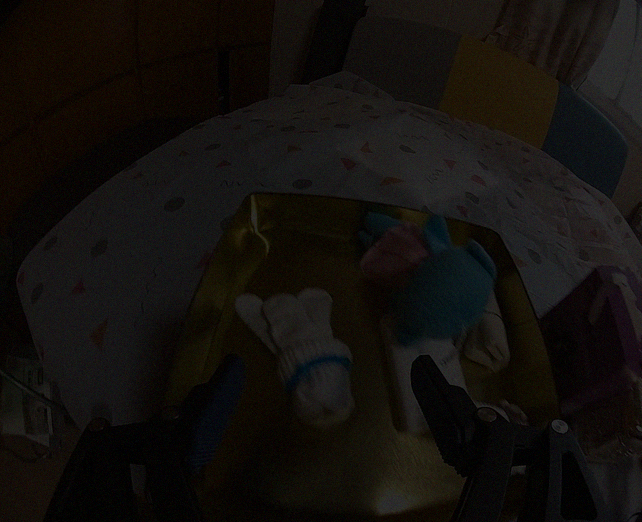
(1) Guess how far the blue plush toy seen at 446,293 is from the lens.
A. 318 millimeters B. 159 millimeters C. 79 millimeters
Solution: B
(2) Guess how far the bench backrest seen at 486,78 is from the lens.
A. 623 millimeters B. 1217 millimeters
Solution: A
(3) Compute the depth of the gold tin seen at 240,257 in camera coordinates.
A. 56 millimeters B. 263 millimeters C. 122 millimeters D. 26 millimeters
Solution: B
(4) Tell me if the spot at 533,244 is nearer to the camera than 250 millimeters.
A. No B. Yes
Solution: A
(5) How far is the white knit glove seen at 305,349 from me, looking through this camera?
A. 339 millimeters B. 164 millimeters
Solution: B
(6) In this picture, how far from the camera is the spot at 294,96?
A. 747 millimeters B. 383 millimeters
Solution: A
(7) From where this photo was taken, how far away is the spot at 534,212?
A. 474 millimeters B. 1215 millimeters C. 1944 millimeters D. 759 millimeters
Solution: A
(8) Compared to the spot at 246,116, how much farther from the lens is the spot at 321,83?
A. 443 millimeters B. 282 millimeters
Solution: B
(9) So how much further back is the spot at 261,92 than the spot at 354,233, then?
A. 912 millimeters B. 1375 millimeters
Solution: A
